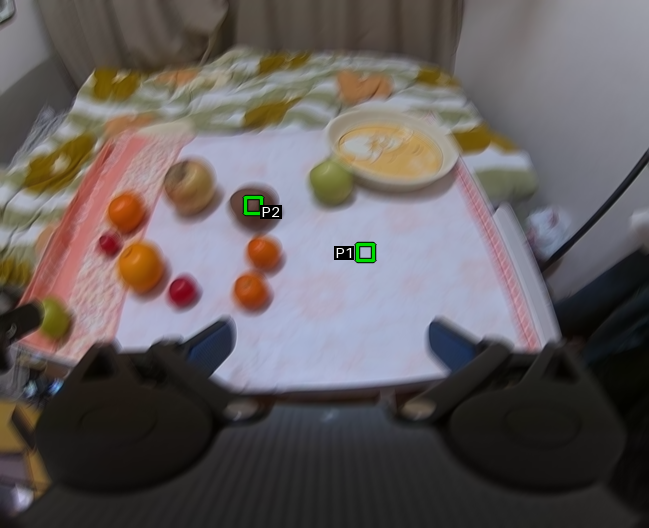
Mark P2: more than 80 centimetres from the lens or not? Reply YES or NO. NO
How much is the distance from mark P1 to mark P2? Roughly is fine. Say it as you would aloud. Fourteen centimetres
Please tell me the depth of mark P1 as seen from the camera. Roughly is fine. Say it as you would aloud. Thirty-four centimetres
